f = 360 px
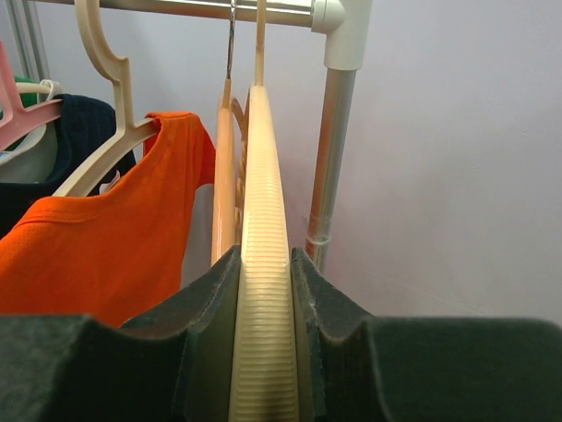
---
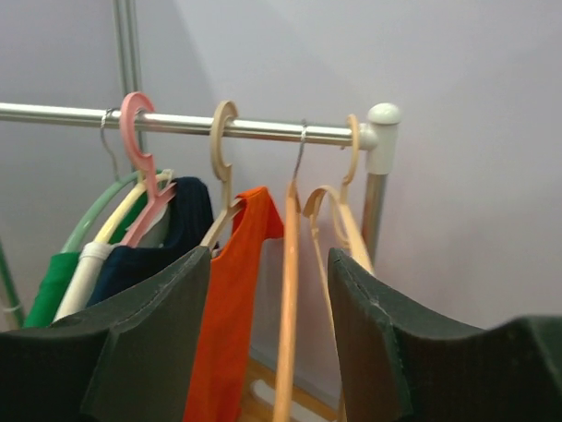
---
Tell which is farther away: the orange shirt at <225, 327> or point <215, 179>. point <215, 179>
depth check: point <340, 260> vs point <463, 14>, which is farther point <463, 14>
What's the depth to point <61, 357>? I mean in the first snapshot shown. ~3.3cm
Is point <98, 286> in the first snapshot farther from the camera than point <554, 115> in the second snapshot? no
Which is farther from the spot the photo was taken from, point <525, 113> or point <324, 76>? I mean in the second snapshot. point <324, 76>
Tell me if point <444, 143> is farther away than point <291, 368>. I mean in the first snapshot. yes
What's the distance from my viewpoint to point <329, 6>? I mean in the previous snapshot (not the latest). ~21.1cm
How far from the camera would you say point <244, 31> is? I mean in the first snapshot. ~44.4cm
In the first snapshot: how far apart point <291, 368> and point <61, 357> ~7.6cm
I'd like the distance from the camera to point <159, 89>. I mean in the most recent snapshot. ~77.7cm
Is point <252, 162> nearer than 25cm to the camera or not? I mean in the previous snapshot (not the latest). yes
